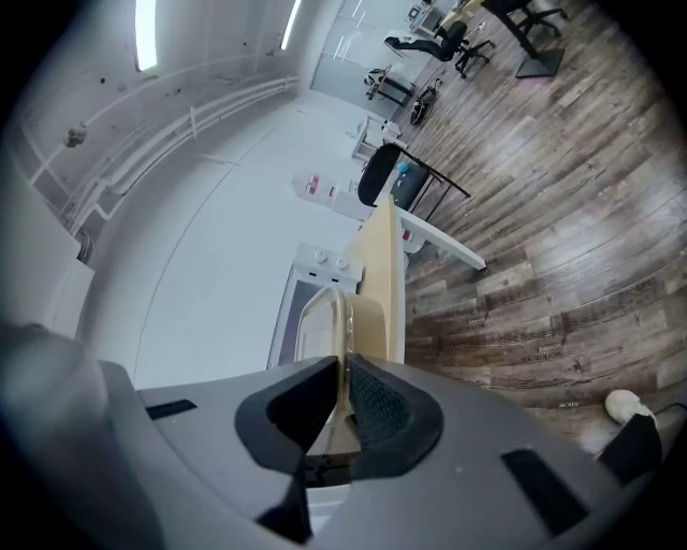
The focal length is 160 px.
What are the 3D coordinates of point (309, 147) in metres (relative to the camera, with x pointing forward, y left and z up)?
(2.045, 0.532, 1.913)

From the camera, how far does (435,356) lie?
979 mm

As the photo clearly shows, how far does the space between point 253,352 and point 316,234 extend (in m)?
1.163

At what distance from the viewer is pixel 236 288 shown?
3.678 feet

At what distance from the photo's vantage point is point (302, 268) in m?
0.508

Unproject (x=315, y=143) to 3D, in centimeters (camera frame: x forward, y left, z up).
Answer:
(213.6, 47.6, 208.5)

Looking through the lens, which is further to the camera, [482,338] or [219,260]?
[219,260]

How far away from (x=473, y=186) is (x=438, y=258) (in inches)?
25.00

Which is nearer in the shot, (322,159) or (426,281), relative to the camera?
(426,281)

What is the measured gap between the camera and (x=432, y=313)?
3.708 ft

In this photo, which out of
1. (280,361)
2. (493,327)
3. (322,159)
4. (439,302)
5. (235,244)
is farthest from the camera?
(322,159)

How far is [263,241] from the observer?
133.3 centimetres

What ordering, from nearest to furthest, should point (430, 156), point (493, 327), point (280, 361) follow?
point (280, 361), point (493, 327), point (430, 156)

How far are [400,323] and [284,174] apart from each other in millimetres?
2048

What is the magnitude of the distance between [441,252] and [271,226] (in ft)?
4.958

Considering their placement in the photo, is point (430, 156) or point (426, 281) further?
point (430, 156)

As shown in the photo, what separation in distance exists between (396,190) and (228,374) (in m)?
1.928

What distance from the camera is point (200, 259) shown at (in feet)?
3.504

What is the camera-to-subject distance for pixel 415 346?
3.866 feet

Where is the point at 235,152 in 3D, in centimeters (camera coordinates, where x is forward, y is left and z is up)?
(155.5, 141.1, 158.5)

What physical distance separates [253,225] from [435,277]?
163.8cm

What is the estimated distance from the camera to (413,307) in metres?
1.336

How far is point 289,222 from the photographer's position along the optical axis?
1.492 m
